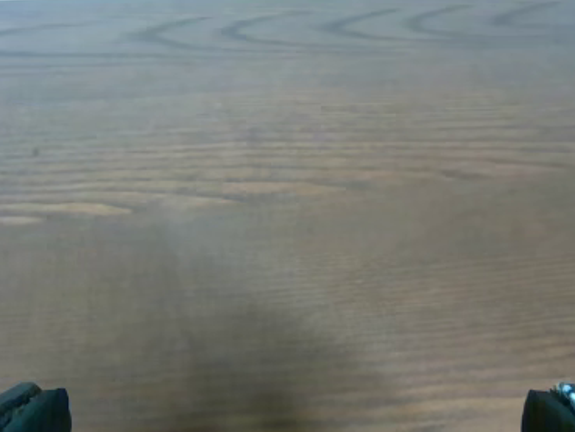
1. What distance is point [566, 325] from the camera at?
Roughly 31.1 centimeters.
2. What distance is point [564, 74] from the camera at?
Roughly 50.8 centimeters.
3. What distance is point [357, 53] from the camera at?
Roughly 51.9 centimeters.
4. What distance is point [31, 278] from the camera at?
Roughly 32.5 centimeters.
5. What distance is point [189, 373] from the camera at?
Roughly 28.5 centimeters.
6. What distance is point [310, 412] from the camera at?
Roughly 27.1 centimeters.
